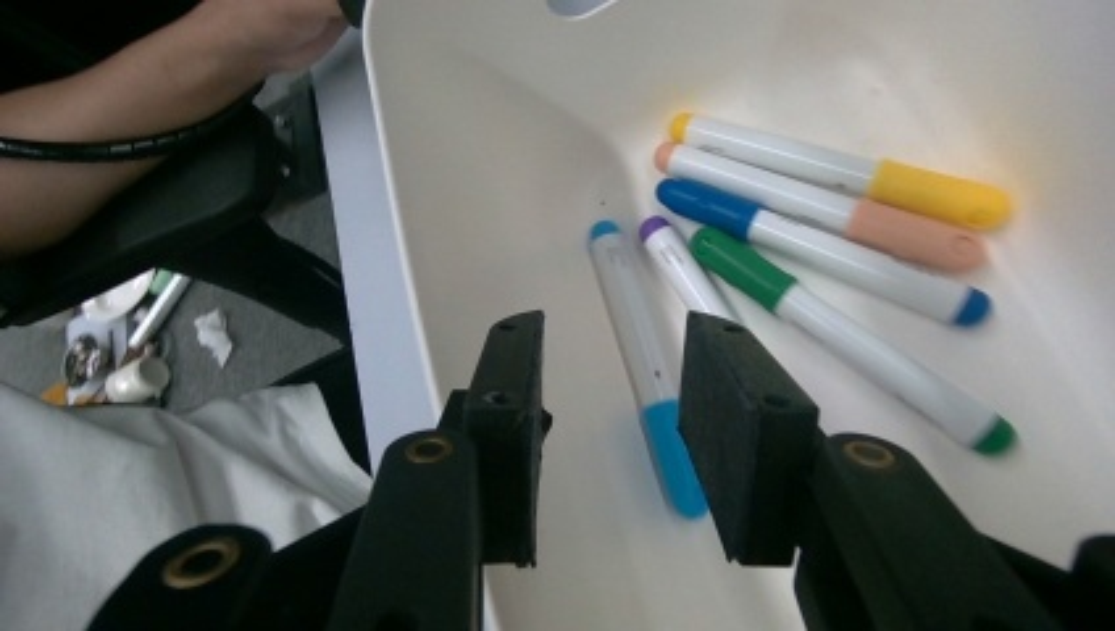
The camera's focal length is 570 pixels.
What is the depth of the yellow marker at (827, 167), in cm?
21.8
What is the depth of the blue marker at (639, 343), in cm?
24.1
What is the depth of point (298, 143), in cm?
133.8
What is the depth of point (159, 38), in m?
0.309
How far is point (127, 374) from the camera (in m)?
1.250
